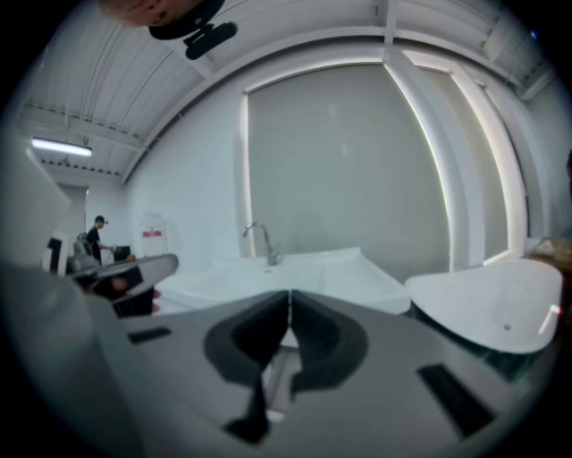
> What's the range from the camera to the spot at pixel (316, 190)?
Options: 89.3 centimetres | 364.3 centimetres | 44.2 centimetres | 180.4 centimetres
89.3 centimetres
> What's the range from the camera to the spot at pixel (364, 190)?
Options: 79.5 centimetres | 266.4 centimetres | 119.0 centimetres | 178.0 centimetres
79.5 centimetres
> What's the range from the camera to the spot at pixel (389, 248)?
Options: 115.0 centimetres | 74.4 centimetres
74.4 centimetres
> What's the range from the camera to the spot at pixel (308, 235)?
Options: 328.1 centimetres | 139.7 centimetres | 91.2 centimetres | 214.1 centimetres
91.2 centimetres
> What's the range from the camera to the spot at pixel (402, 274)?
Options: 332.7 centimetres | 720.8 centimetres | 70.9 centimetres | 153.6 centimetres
70.9 centimetres
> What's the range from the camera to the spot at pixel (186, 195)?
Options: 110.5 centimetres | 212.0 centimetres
110.5 centimetres
